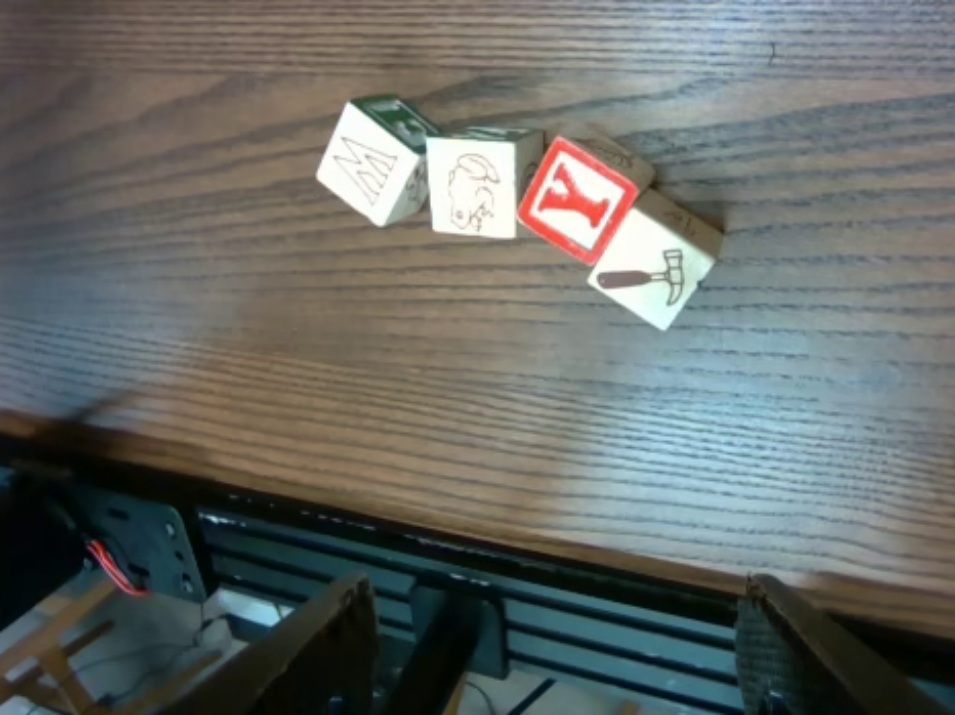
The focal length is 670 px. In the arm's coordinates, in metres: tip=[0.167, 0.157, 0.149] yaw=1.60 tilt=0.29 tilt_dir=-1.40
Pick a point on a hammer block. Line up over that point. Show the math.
Hammer block: pixel (656, 263)
Where the gripper would land: (674, 297)
Error right in the picture ≈ -0.007 m
Error up in the picture ≈ 0.011 m
Picture right, in the arm's axes = (cos(yaw), sin(yaw)) = (cos(1.60), sin(1.60)) = (-0.029, 1.000)
Picture up, in the arm's axes = (-sin(yaw), cos(yaw)) = (-1.000, -0.029)
Move = error right × picture right + error up × picture up = -0.007 × (-0.029, 1.000) + 0.011 × (-1.000, -0.029) = (-0.011, -0.007) m
New position = tip + move = (0.167, 0.157) + (-0.011, -0.007) = (0.156, 0.150) m
Distance to move = √((-0.011)² + (-0.007)²) = 0.013 m
Already lined up (within 0.02 m)? 0.013 < 0.02, so yes
